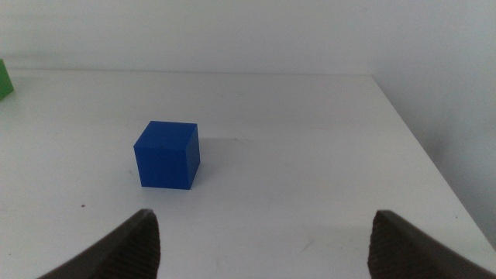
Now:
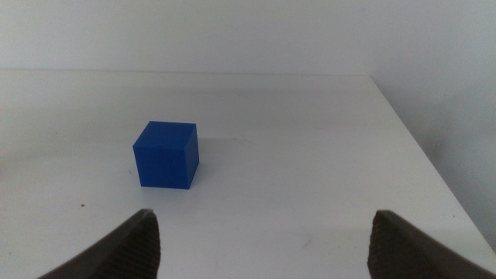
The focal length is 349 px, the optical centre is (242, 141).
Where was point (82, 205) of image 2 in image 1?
[82, 206]
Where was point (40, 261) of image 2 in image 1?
[41, 262]
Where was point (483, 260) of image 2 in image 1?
[485, 261]
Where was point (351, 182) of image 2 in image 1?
[352, 182]
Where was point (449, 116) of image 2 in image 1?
[450, 116]
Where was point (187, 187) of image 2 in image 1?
[188, 188]
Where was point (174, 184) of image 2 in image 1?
[175, 184]
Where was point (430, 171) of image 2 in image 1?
[432, 171]
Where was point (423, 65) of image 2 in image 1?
[424, 65]
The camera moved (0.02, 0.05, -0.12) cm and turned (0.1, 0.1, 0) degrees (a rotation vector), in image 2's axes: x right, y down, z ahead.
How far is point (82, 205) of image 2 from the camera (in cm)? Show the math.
In image 1: (82, 206)
Lens distortion: small
With the camera's turn undone = (82, 206) rotated by (-0.1, -0.1, 0) degrees = (81, 207)
Disparity in y = 207 - 205 = 2 px, too small to triangulate
Depth by eye ≈ 34.0 cm
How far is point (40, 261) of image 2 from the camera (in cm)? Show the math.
In image 1: (41, 262)
Lens distortion: small
With the camera's turn undone = (41, 262) rotated by (-0.1, -0.1, 0) degrees = (40, 263)
Disparity in y = 263 - 261 = 2 px, too small to triangulate
Depth by eye ≈ 28.4 cm
